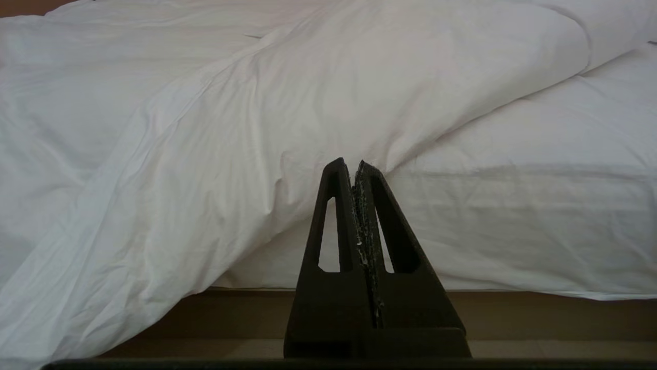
depth margin the point at (513,317) over the point at (110,242): 30.8 centimeters
closest between the point at (118,258) and the point at (504,223): the point at (118,258)
farther from viewpoint the point at (96,224) vs the point at (437,242): the point at (437,242)
camera-to-point at (124,251) distance: 37.4 centimeters
the point at (437,242) to the point at (96,224) dist: 43.9 centimeters
